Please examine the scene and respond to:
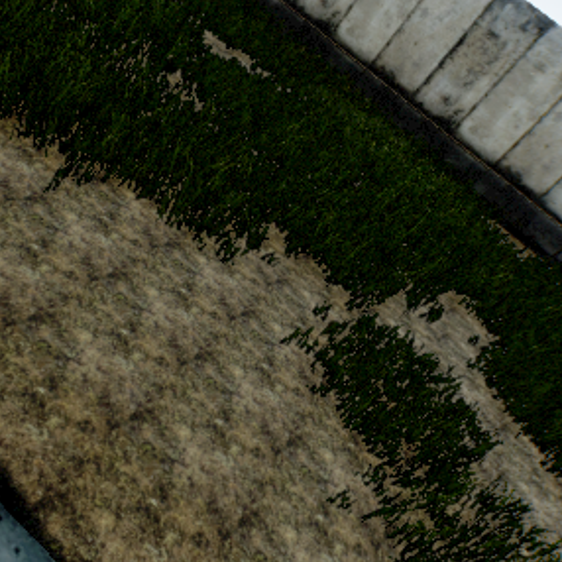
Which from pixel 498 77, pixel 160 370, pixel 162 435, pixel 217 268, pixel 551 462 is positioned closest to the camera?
pixel 162 435

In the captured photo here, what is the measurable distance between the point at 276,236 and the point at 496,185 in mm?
9348

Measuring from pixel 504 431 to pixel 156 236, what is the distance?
15.2 feet

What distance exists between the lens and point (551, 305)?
11.8m

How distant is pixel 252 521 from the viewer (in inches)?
167

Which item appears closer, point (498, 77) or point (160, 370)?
point (160, 370)

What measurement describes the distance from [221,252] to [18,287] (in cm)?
258

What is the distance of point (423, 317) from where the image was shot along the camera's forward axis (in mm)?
8539

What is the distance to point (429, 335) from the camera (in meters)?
8.39

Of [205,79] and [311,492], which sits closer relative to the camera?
[311,492]

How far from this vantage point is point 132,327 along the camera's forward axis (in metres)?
4.85

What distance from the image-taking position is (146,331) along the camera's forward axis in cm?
492

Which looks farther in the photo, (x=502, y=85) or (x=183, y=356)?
(x=502, y=85)

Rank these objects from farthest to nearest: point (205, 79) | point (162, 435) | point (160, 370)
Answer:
point (205, 79) > point (160, 370) > point (162, 435)

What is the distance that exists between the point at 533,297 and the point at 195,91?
22.8 ft

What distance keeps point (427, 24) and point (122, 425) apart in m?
13.4

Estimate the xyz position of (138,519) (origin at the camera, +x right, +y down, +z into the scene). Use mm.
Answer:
(-865, 1425, 3663)

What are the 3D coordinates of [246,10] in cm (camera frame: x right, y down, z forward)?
(-87, -617, 1440)

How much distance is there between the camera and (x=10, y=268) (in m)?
4.44

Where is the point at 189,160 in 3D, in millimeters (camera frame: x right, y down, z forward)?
(-1022, -1310, 6735)

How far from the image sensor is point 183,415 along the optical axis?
4.52 meters

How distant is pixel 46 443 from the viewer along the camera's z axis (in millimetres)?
3607

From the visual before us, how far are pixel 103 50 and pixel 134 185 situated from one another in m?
2.46
